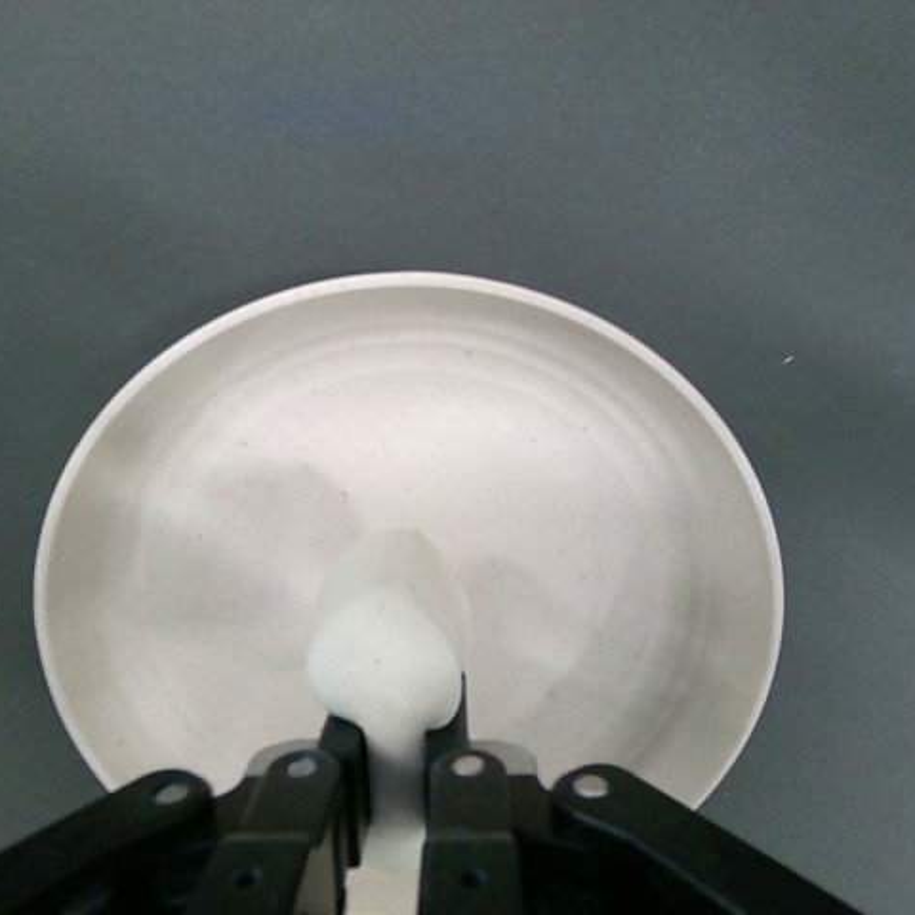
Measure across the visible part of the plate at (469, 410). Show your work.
Real size ≈ 19.0 cm
Edge pixels: (44, 522), (776, 546)
Size in pixels = √((776 - 44)² + (546 - 522)²) = 732 px
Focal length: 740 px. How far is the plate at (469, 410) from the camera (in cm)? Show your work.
Depth = focal length · real size / size in pixels = 740 · 19.0 / 732 = 19.2 cm
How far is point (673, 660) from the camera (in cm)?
22.1
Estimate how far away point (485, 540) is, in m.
0.214
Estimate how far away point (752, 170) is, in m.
0.189
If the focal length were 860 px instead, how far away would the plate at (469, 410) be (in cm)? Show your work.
Depth = focal length · real size / size in pixels = 860 · 19.0 / 732 = 22.3 cm
